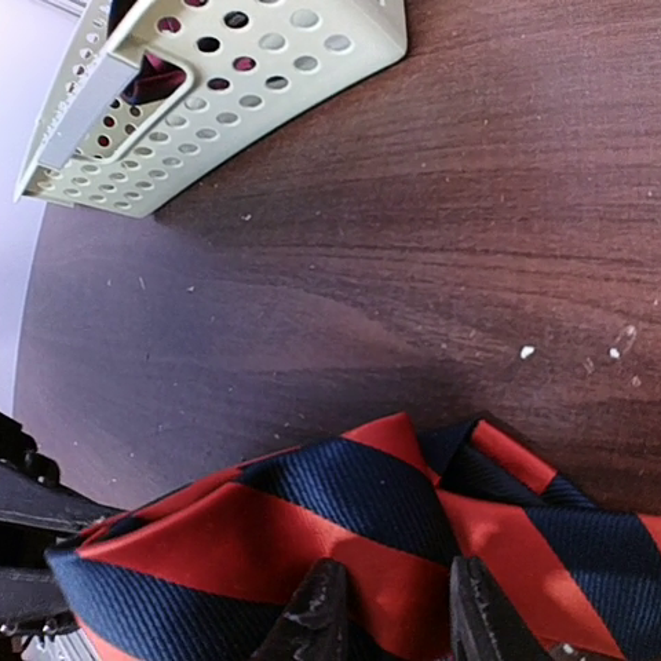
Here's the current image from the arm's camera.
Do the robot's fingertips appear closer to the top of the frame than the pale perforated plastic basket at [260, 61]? no
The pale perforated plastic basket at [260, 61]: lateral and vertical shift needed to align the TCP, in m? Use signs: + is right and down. -0.046, -0.115
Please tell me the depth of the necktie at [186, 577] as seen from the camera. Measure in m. 0.075
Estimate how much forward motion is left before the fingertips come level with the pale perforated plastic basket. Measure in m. 0.098
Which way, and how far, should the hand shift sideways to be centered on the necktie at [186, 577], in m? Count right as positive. -0.041
